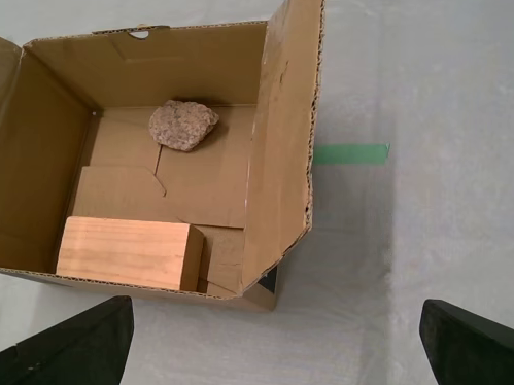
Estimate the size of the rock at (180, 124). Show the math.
Physical size ≈ 4.8 cm
Edge pixels: (170, 147), (192, 102)
Size in the image = √((192 − 170)² + (147 − 102)²) = 50 px
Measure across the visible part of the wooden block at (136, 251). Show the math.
Physical size ≈ 12.6 cm
Edge pixels: (61, 244), (199, 258)
Size in the image = √((199 − 61)² + (258 − 244)²) = 139 px
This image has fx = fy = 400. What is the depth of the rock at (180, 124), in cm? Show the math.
Distance from the camera = focal length × physical size / size in the image = 400 × 4.8 / 50 = 38.4 cm
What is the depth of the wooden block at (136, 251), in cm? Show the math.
Distance from the camera = focal length × physical size / size in the image = 400 × 12.6 / 139 = 36.3 cm
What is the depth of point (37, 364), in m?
0.067
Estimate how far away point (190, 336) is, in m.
0.352
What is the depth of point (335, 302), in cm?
32.7
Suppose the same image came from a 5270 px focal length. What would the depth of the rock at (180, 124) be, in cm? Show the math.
Distance from the camera = focal length × physical size / size in the image = 5270 × 4.8 / 50 = 505.9 cm
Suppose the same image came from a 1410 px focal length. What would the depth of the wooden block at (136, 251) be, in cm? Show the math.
Distance from the camera = focal length × physical size / size in the image = 1410 × 12.6 / 139 = 127.8 cm
